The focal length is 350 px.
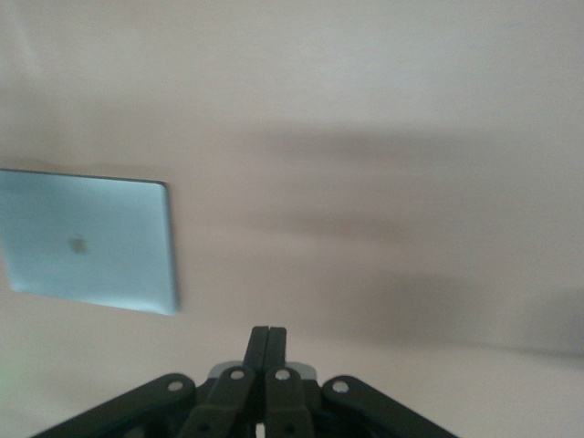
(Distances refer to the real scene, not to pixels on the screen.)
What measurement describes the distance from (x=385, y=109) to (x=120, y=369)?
0.607m

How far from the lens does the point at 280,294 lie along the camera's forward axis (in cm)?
50.6

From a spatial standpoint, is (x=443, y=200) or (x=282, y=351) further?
(x=443, y=200)

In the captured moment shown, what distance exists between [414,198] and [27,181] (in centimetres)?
55.3

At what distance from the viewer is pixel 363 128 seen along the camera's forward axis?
41.2 centimetres

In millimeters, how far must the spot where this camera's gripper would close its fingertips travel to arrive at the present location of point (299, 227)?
308

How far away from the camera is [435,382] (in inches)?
19.88

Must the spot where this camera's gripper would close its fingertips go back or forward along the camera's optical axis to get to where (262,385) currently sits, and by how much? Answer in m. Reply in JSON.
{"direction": "back", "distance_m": 0.041}

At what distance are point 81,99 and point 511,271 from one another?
597 mm

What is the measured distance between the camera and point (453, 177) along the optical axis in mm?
411

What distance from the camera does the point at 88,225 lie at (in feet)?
1.728

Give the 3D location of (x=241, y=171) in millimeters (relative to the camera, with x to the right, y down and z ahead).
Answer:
(-68, -64, 457)

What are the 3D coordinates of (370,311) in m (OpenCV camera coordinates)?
(0.105, 0.126, 0.488)

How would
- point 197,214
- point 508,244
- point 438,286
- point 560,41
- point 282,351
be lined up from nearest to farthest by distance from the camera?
point 282,351, point 560,41, point 508,244, point 438,286, point 197,214

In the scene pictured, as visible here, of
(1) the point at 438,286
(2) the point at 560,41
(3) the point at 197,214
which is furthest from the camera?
(3) the point at 197,214

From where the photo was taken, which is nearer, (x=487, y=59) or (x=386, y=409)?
(x=386, y=409)

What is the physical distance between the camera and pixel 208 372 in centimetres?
58.2

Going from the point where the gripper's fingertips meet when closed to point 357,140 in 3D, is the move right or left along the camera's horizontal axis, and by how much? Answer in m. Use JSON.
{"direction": "right", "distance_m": 0.085}

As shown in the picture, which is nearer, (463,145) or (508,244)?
(463,145)

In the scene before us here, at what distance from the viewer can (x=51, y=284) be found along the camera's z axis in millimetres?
581

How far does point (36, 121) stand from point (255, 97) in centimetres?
32.3

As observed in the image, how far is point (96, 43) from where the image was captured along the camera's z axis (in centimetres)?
43.9

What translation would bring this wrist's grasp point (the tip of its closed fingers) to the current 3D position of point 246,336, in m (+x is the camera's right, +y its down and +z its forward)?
(-0.062, 0.118, 0.378)

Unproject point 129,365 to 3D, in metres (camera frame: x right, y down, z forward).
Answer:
(-0.289, 0.254, 0.613)

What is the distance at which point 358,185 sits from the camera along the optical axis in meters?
0.435

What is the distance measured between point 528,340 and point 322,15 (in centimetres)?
47.6

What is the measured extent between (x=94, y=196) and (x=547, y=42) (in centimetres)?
58.4
